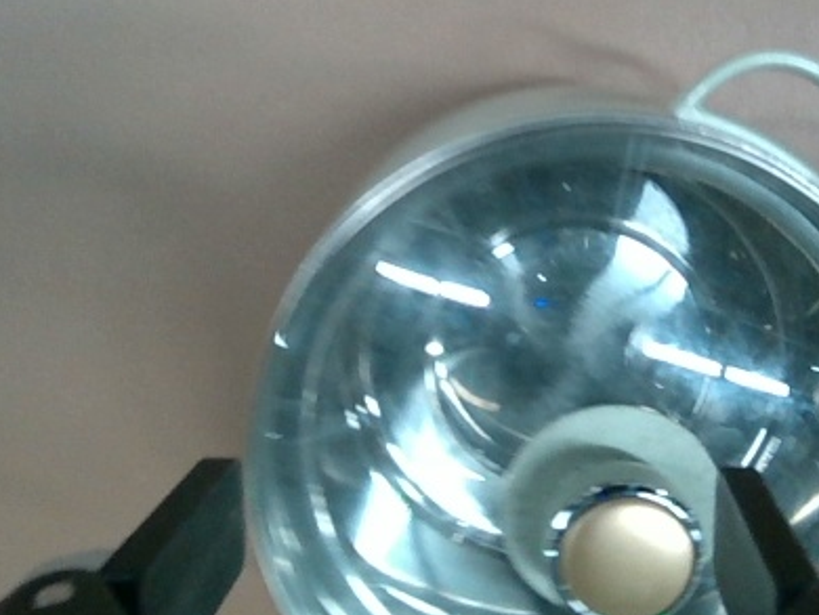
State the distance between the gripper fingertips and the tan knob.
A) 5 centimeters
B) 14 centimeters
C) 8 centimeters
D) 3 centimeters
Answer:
C
